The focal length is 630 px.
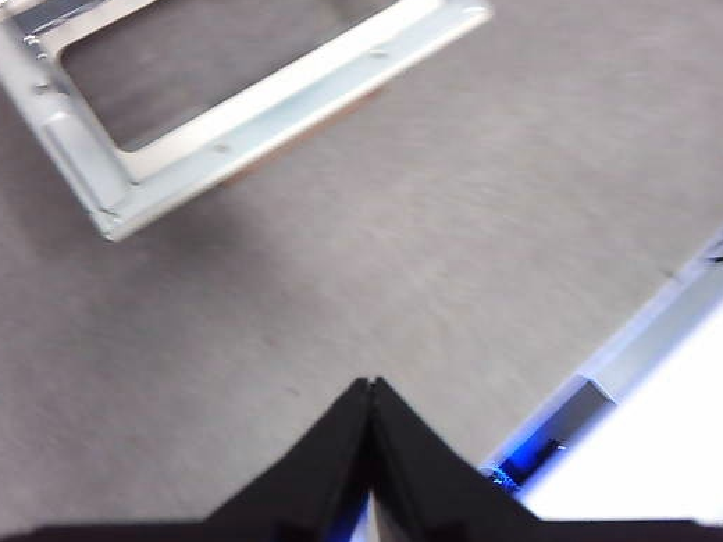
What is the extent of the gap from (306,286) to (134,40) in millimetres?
220

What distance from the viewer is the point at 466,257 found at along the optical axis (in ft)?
1.416

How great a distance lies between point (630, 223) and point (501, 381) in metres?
0.152

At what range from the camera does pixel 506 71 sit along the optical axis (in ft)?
1.561

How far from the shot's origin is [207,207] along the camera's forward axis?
42.5 centimetres

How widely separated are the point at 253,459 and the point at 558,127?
1.037ft

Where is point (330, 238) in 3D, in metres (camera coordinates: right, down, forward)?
(-0.021, -0.022, 0.427)

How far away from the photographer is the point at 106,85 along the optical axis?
1.456 feet

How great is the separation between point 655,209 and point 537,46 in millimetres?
152

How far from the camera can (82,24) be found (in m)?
0.414

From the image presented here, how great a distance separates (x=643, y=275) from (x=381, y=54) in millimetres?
235

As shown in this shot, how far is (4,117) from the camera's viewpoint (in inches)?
16.95

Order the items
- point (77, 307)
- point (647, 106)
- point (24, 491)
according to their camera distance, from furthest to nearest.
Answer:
point (647, 106) → point (77, 307) → point (24, 491)

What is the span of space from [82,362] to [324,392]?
0.149m

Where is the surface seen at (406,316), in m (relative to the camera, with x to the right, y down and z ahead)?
(0.030, 0.030, 0.416)

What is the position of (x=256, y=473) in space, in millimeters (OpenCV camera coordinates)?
(-63, 122, 381)

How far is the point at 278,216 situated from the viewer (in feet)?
1.405

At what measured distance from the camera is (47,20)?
415 mm

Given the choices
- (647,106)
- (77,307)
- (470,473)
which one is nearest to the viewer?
(470,473)

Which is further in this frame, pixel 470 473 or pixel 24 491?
pixel 24 491

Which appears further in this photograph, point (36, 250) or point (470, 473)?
point (36, 250)

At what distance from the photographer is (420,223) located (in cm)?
43.6

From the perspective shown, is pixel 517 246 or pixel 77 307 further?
pixel 517 246
